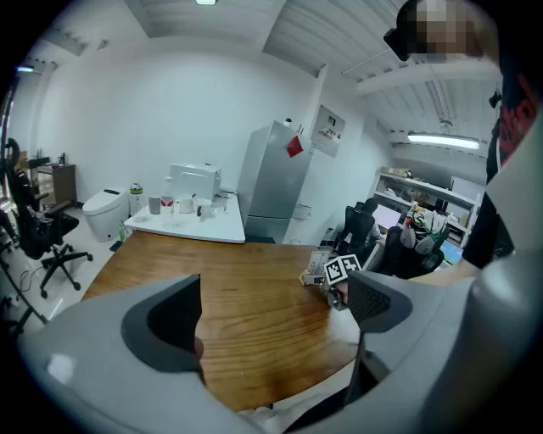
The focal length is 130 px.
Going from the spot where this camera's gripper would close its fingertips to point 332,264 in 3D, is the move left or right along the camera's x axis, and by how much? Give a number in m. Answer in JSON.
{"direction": "right", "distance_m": 0.178}

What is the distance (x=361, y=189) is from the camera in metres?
2.258

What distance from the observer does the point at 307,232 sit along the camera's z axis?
214.3 cm

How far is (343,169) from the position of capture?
187.6cm

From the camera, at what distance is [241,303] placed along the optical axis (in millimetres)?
339

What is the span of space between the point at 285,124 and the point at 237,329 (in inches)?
58.41

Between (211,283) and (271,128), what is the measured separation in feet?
3.695

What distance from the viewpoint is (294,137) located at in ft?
3.483

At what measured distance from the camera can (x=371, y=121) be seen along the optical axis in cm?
181.9

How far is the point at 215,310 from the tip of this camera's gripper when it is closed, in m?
0.326

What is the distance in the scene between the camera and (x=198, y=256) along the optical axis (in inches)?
18.01

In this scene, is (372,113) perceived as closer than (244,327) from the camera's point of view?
No

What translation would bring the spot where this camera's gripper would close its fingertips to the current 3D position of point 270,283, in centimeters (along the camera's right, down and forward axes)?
(-1.8, 20.3, 33.9)

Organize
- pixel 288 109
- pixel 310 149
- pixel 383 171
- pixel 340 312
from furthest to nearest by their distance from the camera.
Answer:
pixel 383 171 > pixel 288 109 > pixel 310 149 > pixel 340 312

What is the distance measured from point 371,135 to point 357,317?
122.99 inches

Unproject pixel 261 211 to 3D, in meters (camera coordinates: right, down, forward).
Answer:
(-0.108, -0.041, 1.241)

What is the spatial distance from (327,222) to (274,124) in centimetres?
185.7

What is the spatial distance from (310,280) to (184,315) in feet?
1.395

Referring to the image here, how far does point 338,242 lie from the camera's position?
2.021 meters

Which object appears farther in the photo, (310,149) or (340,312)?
(310,149)

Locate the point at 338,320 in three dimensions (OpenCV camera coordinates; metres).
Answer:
(0.229, 0.366, 0.340)

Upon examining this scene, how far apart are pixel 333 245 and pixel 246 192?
88.28 inches

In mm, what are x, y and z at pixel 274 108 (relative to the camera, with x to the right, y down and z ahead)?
(20, -1381, 1355)

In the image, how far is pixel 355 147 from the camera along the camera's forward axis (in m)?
1.779

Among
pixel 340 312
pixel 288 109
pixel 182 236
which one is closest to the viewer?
pixel 340 312

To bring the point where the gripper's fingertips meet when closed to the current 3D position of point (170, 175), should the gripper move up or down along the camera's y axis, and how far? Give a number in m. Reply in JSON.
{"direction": "up", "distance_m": 0.313}

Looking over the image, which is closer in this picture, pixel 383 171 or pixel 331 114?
pixel 331 114
